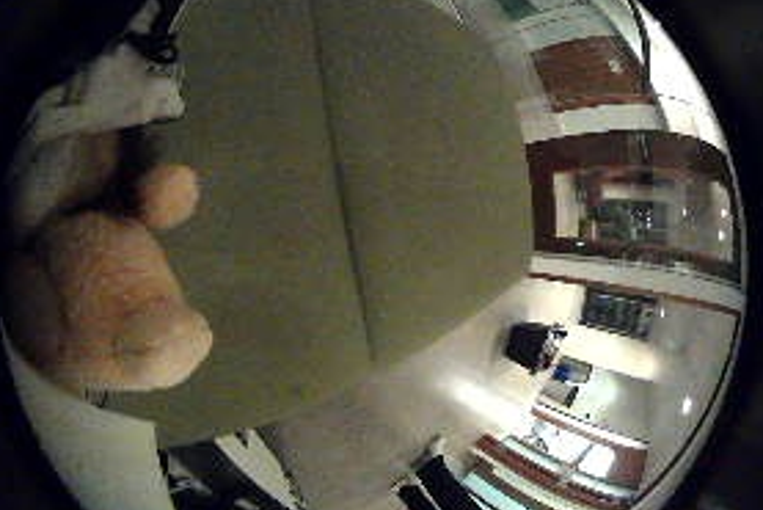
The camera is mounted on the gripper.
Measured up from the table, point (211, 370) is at 0.000 m.
